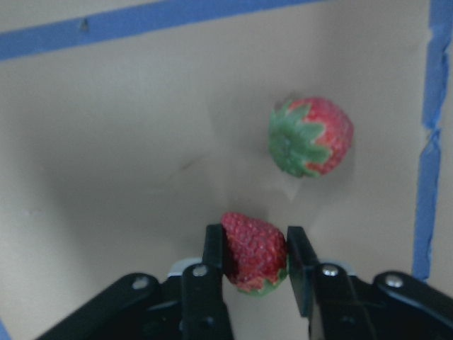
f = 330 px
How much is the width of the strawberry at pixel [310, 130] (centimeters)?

Somewhere near 3.1 centimetres.

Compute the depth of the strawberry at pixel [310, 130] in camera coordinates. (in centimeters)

Estimated at 11.7 centimetres.

